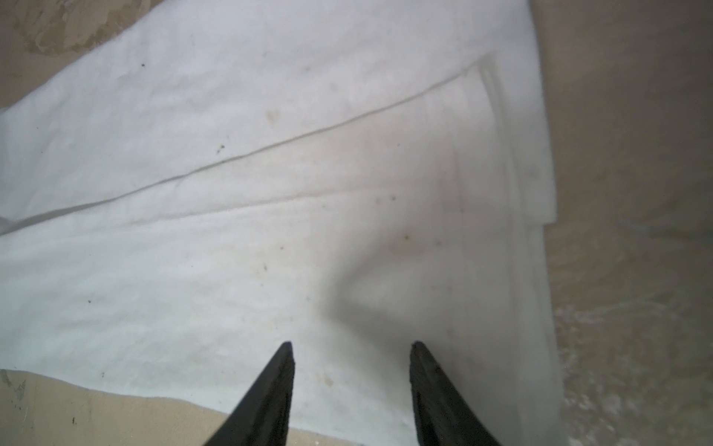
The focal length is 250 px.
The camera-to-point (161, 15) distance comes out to 6.1 inches.
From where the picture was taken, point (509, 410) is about 3.7 inches away.
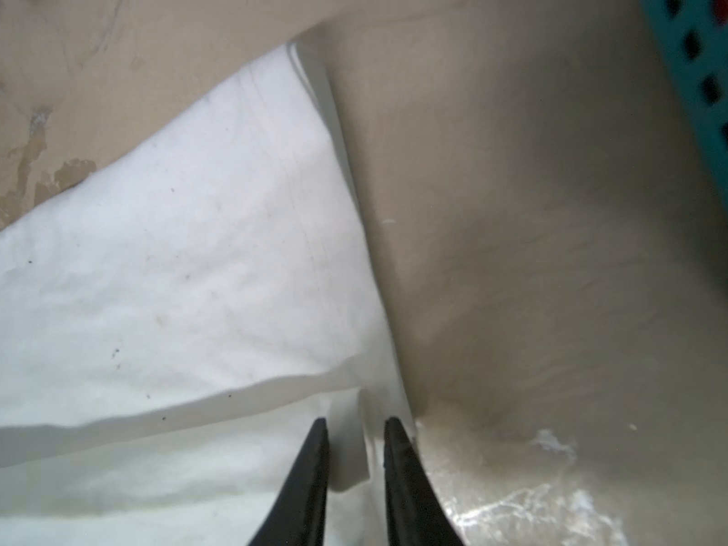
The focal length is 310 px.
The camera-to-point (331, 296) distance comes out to 4.5 inches.
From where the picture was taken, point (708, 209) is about 3.4 inches away.
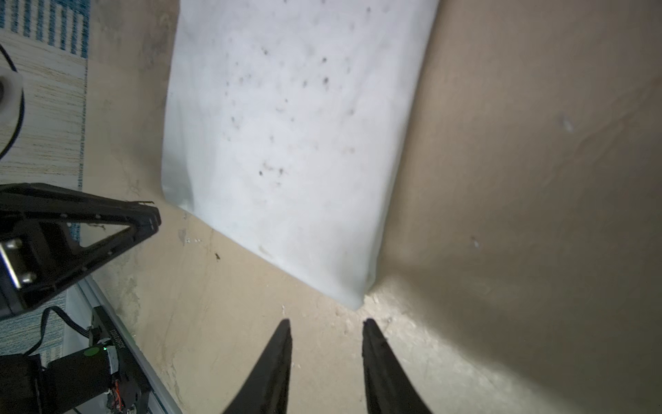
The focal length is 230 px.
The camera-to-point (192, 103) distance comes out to 7.7 inches.
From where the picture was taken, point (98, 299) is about 15.7 inches away.
